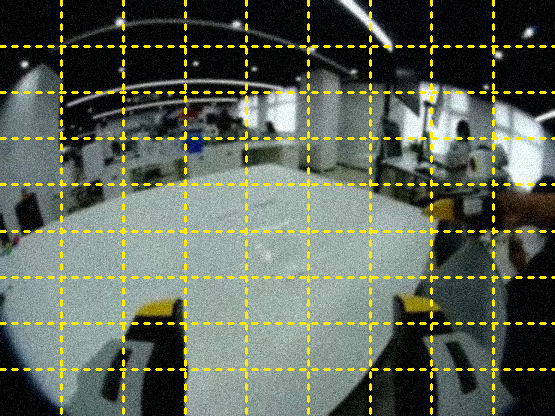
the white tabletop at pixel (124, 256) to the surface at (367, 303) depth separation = 9.4 cm
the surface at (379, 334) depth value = 23.3 cm
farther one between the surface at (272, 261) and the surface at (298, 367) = the surface at (272, 261)
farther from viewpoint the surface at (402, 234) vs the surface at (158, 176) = the surface at (158, 176)
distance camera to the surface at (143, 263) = 38.6 cm
